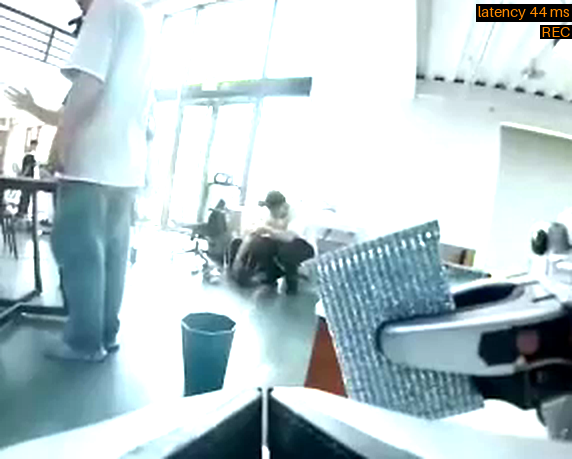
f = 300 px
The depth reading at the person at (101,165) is 3 feet.
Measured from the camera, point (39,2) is 13 feet away.
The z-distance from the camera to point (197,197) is 17 feet.
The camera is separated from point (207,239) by 13 feet.
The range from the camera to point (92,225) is 4 feet.
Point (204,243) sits 13 feet from the camera.
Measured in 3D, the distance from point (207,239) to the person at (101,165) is 10 feet.
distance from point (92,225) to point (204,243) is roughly 10 feet
